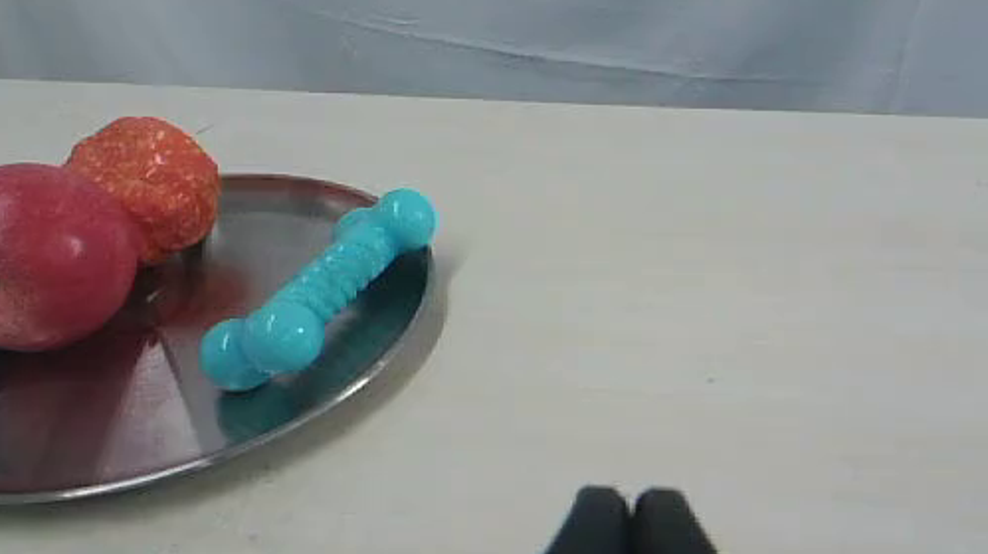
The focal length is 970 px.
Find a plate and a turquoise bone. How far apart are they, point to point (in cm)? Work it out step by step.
Plate: pixel (115, 404), depth: about 41.9 cm
Turquoise bone: pixel (317, 285), depth: about 44.0 cm
Offset across the image: about 9.4 cm
Depth offset = 44.0 - 41.9 = 2.1 cm
Distance = sqrt(offset across the image^2 + depth offset^2) = sqrt(9.4^2 + 2.1^2) = 9.6 cm
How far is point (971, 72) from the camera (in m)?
1.018
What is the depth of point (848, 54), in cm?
102.9
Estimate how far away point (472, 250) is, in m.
0.525
